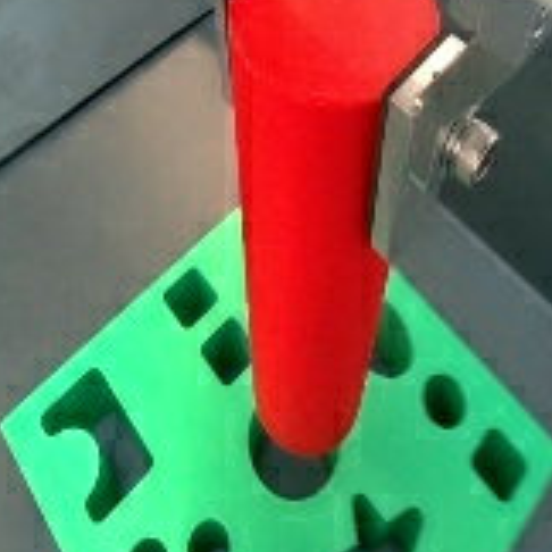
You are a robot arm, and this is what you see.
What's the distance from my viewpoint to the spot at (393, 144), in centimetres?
11.3 centimetres
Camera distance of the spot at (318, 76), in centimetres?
11.4 centimetres
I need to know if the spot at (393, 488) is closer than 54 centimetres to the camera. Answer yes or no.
yes
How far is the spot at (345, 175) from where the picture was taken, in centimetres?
12.3 centimetres
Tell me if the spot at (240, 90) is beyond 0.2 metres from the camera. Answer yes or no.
no
